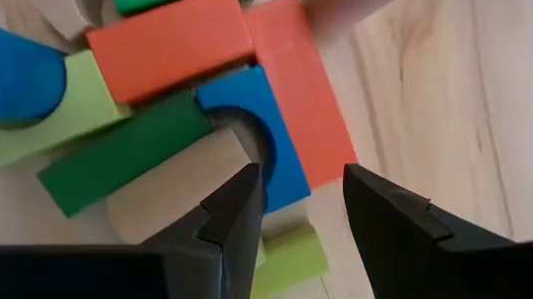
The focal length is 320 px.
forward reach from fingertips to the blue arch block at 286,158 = 3.2 centimetres
